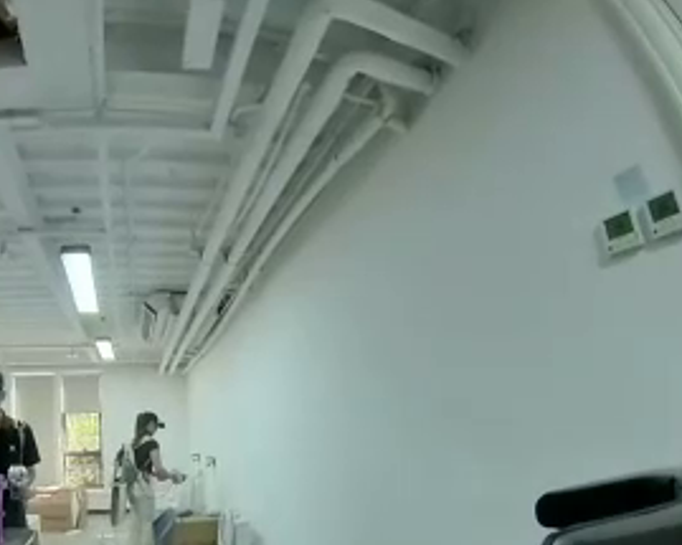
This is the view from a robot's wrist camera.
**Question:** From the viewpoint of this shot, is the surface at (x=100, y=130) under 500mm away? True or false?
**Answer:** False

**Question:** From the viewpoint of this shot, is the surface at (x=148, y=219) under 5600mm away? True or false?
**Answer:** True

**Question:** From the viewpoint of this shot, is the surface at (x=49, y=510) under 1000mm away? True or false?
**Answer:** False

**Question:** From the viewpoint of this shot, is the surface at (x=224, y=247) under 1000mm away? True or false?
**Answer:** False

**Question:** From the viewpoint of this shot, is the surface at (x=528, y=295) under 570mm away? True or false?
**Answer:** False

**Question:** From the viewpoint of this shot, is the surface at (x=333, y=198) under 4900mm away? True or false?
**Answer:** True

